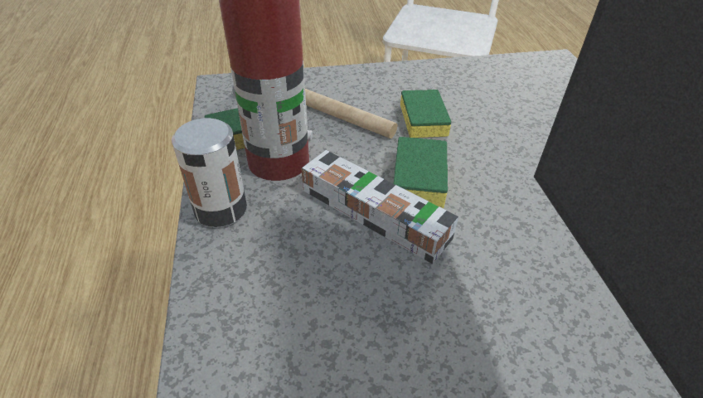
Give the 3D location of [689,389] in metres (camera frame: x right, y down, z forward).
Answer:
(0.209, 0.117, 0.290)

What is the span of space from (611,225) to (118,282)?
1.62 meters

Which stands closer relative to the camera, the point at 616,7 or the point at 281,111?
the point at 616,7

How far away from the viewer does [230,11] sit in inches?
19.46

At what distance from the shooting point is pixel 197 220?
58.3cm

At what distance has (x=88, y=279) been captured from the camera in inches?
63.53

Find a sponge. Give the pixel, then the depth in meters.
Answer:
[423, 168], 0.617 meters

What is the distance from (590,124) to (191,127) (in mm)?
401

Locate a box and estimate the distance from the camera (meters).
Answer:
(380,205), 0.558 meters

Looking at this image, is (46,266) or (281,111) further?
(46,266)

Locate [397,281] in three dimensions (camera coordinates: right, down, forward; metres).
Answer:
(0.052, 0.093, 0.528)

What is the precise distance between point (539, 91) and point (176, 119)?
6.274ft

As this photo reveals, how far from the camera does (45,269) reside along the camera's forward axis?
5.394ft

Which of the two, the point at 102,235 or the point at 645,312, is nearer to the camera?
the point at 645,312

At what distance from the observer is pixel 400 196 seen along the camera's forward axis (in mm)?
570

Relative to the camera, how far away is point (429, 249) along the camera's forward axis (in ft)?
1.75

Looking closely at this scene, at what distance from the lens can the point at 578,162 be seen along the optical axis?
37.8 centimetres

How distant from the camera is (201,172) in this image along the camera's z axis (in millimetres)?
516

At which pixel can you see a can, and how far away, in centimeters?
(210, 171), 51.8 centimeters

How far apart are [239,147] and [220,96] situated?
0.521ft
